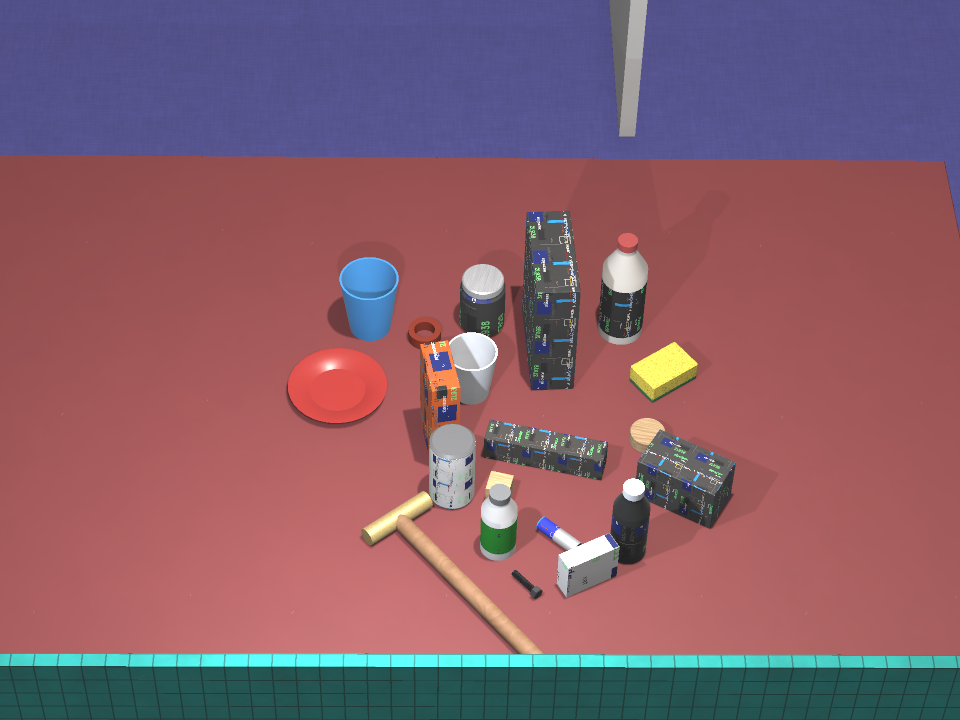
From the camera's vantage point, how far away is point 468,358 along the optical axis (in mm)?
3522

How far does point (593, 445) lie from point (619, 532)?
179 mm

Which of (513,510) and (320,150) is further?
(320,150)

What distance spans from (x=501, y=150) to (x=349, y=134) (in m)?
0.329

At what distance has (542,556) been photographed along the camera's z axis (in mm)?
3331

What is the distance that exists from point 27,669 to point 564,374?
957 mm

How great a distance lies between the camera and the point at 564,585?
3273 millimetres

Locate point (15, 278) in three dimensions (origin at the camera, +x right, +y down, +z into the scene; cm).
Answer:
(-73.1, -12.8, 367.3)

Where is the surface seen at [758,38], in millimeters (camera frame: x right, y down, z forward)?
(626, -722, 5243)

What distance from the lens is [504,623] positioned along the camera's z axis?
3.222 metres

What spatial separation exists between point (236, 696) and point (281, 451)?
20.07 inches

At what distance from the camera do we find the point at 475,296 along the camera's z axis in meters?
3.538

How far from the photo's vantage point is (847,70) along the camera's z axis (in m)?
5.176

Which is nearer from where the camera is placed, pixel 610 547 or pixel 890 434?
pixel 610 547

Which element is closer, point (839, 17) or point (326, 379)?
point (326, 379)

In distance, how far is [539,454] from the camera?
3.413m

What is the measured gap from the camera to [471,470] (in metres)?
3.337

